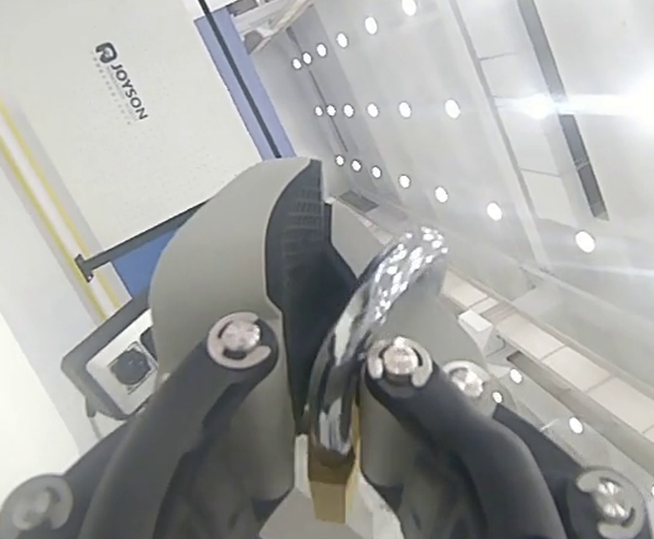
[request] What's the camera's distance to the spot at pixel (638, 337)? In feet, please.
[reply] 19.1
[request] Is it the case that the spot at pixel (640, 76) is closer to the camera than the spot at pixel (56, 331)? Write 1 for yes and 0 for no.
[reply] 0
[request] How far away does the spot at pixel (634, 103) sit from the point where this was shot? In feet, please.
[reply] 14.7
[request] Depth estimate for the spot at pixel (224, 470), please. In feet, please.
[reply] 0.3
[request] Say the depth of the spot at pixel (201, 516). In feet, please.
[reply] 0.3
[request] the depth at the spot at pixel (180, 78)? In feet, please.
[reply] 9.3
